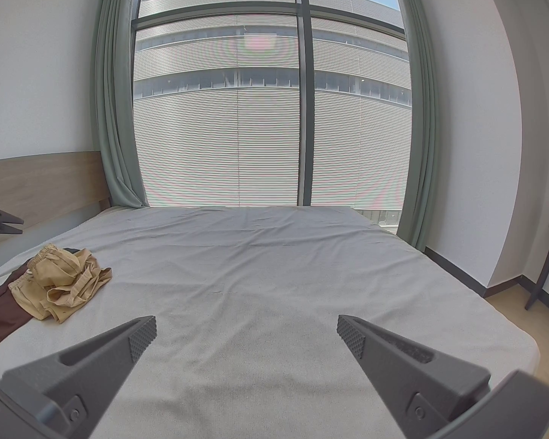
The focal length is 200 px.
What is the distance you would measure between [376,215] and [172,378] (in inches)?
70.03

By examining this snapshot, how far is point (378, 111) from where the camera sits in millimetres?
1392

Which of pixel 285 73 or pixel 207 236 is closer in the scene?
pixel 207 236

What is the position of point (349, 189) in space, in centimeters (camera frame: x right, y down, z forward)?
(60.6, -24.4, 155.5)

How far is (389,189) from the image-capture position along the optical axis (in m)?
1.590

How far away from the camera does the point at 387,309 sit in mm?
464

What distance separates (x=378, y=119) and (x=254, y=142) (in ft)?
3.363

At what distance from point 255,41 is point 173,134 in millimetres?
998

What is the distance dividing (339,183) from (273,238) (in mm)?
900

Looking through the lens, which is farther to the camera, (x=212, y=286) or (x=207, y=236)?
(x=207, y=236)

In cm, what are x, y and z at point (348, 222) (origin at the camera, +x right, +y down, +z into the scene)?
(44.9, 1.7, 116.8)

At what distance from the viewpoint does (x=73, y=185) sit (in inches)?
34.86

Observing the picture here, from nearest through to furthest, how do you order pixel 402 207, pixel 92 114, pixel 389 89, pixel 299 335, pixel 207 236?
pixel 299 335 → pixel 207 236 → pixel 92 114 → pixel 389 89 → pixel 402 207

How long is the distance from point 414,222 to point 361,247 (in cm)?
106.5

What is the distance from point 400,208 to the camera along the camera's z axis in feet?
5.422

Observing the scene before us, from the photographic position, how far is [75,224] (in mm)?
898

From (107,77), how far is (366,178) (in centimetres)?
218.3

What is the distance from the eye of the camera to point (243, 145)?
1.448 metres

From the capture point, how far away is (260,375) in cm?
29.7

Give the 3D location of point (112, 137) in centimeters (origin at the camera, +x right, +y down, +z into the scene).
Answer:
(-117.4, -61.6, 107.7)

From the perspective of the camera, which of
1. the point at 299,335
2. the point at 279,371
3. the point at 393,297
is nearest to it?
the point at 279,371

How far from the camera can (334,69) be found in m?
1.275

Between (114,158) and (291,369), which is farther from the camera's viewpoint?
(114,158)
